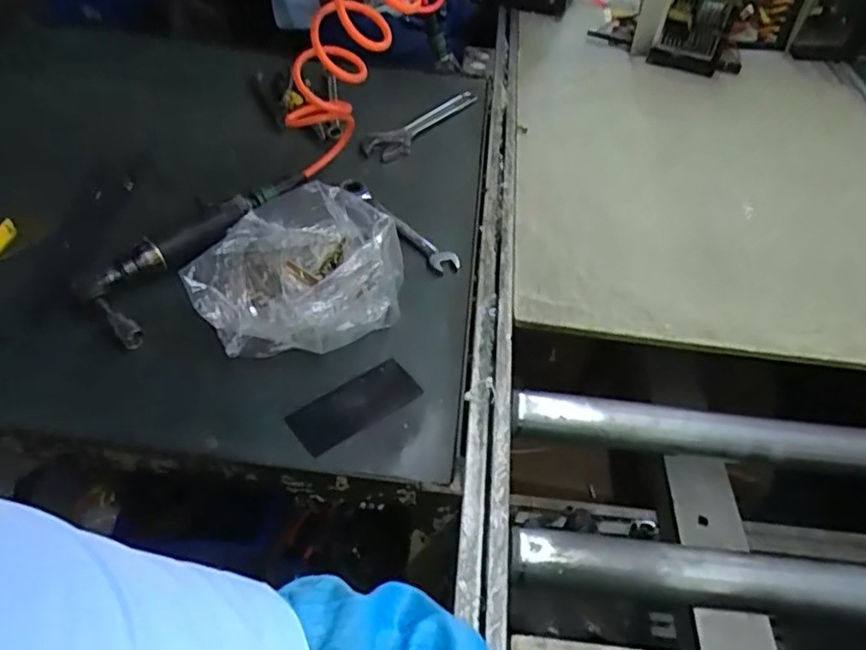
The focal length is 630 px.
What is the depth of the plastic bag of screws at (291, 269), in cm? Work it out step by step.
Opposite edges: (197, 312), (394, 225)
True span ≈ 21.5 cm
Apparent span = √((394 − 197)² + (312 − 225)²) = 215 px
Distance from the camera = focal length × true span ÷ apparent span = 630 × 21.5 ÷ 215 = 63.0 cm
